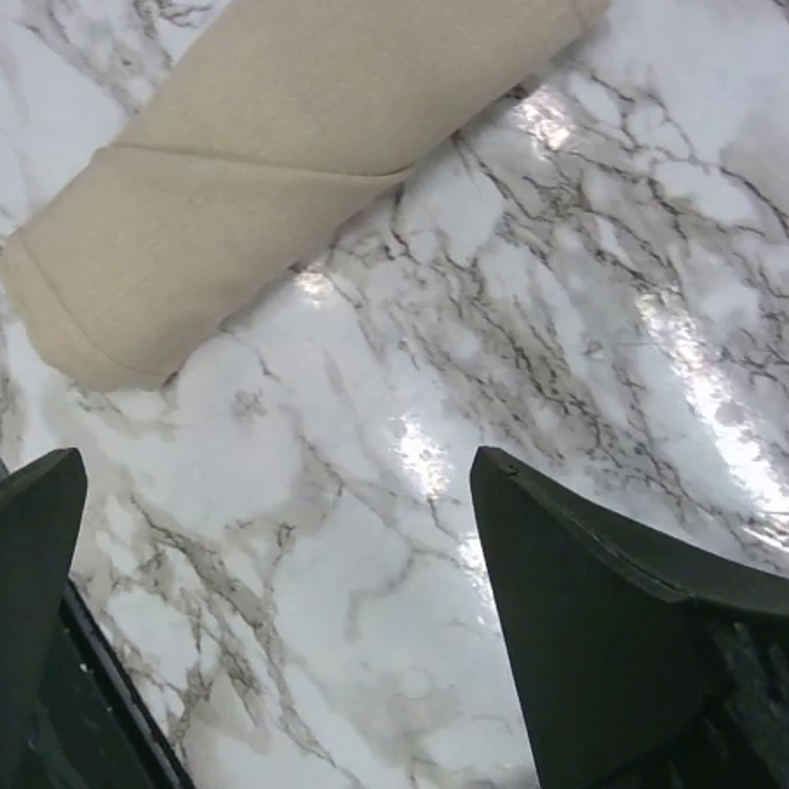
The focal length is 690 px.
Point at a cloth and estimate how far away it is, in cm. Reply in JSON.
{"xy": [345, 61], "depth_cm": 23.5}
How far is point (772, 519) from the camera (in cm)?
23.9
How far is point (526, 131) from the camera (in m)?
0.243
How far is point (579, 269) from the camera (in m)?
0.246
